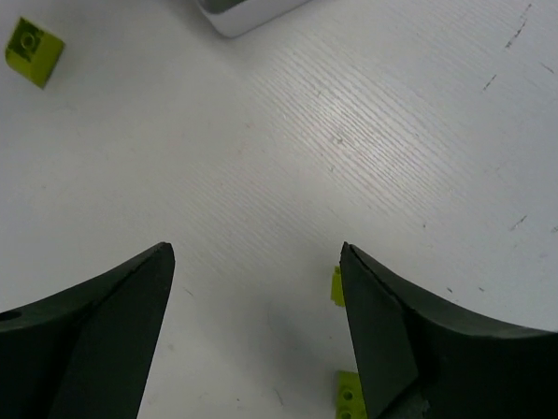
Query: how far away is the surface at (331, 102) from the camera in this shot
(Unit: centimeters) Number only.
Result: 29
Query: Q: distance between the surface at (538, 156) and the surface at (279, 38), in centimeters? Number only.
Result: 21
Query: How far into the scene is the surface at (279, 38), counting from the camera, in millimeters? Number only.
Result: 293
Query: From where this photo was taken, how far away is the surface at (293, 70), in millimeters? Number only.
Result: 292
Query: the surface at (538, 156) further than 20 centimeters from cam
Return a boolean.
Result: true
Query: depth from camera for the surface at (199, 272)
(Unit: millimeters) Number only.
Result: 310
